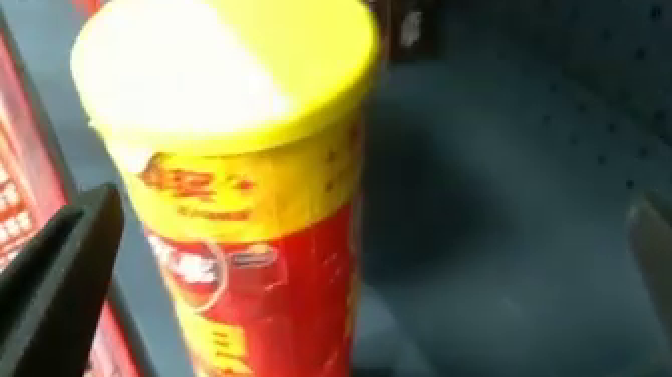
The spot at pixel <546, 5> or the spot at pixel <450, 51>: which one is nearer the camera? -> spot at pixel <546, 5>
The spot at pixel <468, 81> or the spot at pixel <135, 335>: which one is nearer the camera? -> spot at pixel <135, 335>
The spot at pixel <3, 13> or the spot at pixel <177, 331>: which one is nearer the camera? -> spot at pixel <177, 331>
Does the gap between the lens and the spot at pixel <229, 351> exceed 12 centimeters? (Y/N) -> Y
